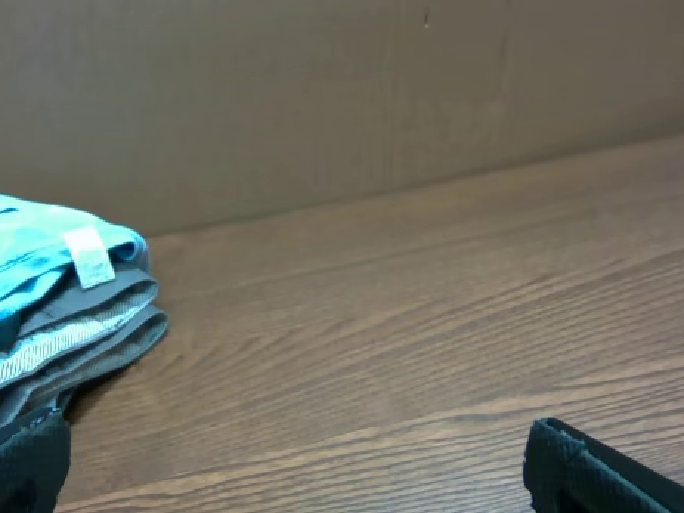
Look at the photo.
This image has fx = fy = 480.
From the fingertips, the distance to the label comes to 331mm.
